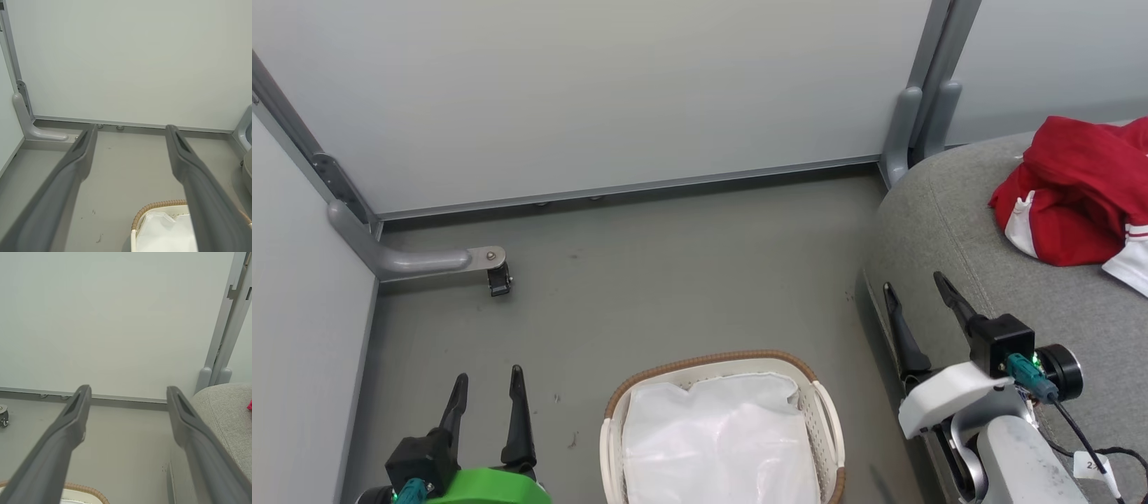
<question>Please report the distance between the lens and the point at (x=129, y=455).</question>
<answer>About 64.9 centimeters.</answer>
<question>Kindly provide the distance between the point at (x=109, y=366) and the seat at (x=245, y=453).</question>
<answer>About 53.6 centimeters.</answer>
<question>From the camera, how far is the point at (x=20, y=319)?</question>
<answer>About 66.5 centimeters.</answer>
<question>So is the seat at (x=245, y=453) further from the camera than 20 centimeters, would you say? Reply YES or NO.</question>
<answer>YES.</answer>
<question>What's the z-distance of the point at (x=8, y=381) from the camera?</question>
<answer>About 81.0 centimeters.</answer>
